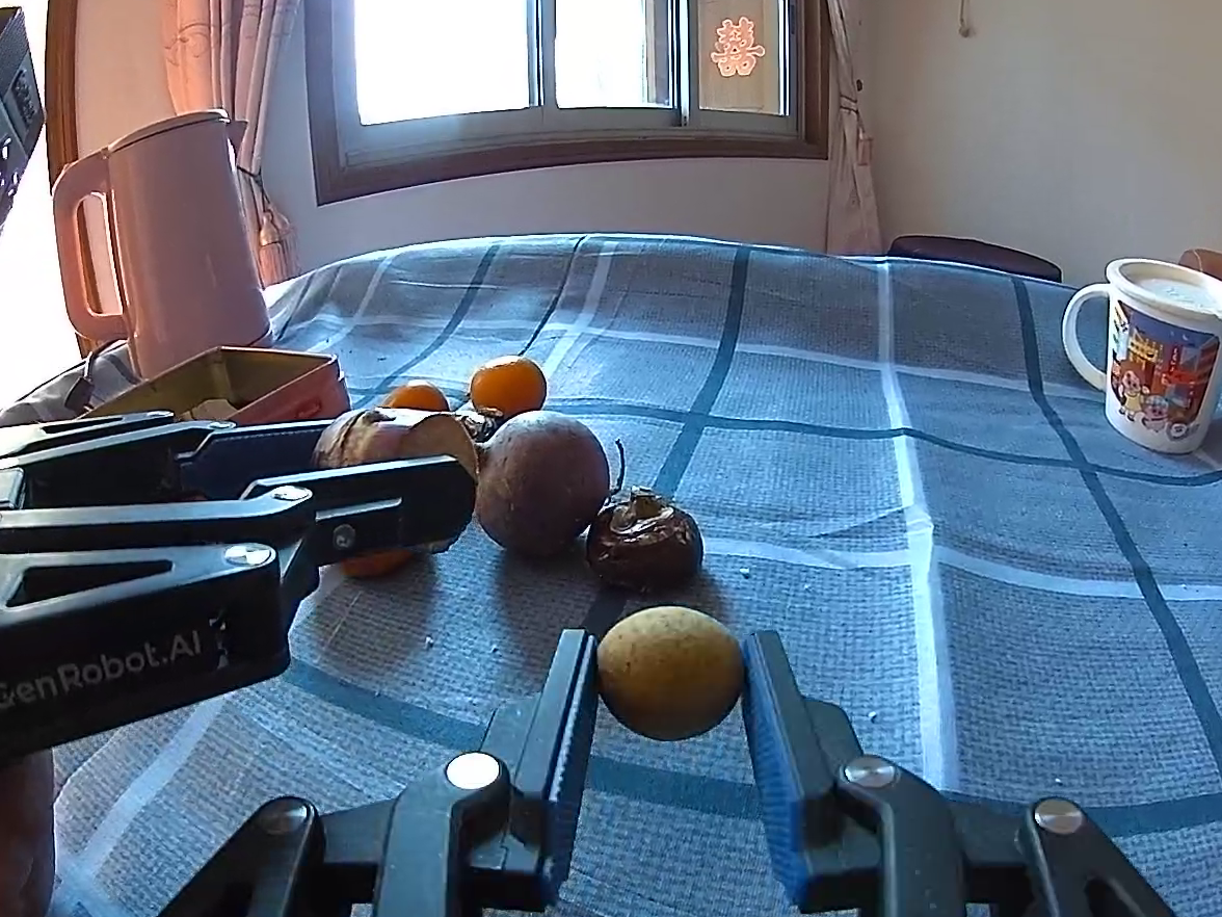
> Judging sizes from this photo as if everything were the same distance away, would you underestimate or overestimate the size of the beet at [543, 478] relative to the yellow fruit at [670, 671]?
Underestimate
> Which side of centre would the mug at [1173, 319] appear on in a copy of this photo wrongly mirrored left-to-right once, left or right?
Left
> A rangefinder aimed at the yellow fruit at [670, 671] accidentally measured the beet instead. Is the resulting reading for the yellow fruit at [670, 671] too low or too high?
Too high
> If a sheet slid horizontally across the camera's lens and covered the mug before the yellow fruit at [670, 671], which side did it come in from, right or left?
Right
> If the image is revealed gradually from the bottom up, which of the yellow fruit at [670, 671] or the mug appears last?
The mug
